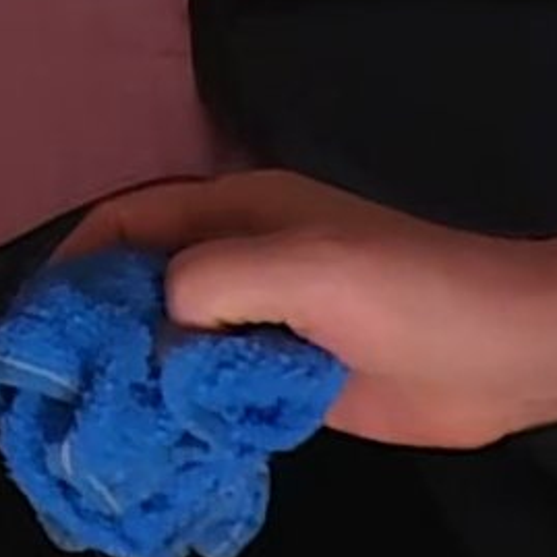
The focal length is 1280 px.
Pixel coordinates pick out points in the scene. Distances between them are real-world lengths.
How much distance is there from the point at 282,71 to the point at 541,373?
0.414 meters

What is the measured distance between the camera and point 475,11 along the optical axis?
72.2 centimetres

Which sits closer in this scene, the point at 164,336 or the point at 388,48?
the point at 164,336

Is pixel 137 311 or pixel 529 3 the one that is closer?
pixel 137 311

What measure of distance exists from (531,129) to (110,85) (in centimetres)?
23.4

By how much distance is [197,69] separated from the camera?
2.365 ft

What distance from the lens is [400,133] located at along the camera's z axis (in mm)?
740

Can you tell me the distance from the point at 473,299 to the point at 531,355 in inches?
0.94

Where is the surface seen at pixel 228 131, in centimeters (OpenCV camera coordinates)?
(-2.8, -8.1, 72.6)

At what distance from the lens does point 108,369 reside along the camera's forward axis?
30.6cm

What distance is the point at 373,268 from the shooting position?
315 mm

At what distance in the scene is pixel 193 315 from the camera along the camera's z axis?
315mm

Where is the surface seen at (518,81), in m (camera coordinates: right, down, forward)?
(0.130, -0.106, 0.728)

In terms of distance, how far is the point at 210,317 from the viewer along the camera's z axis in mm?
315

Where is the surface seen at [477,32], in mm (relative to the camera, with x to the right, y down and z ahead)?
(107, -132, 722)

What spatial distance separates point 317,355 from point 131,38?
0.430 m

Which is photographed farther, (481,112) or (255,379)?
(481,112)

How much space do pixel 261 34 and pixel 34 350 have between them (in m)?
0.437

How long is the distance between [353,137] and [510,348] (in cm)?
41.8

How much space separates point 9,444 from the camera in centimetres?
32.5

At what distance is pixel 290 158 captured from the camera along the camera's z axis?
0.740m
